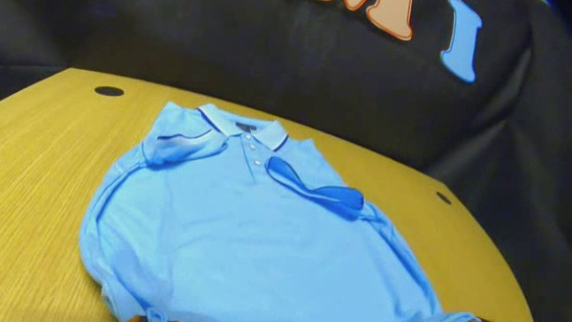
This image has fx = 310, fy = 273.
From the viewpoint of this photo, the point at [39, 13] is four hundred one millimetres away.
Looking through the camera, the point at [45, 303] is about one hundred twenty millimetres away.
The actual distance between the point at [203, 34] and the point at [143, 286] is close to five hundred forty millimetres.
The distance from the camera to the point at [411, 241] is four hundred twenty millimetres.
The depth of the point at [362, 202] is three hundred eighty-six millimetres.
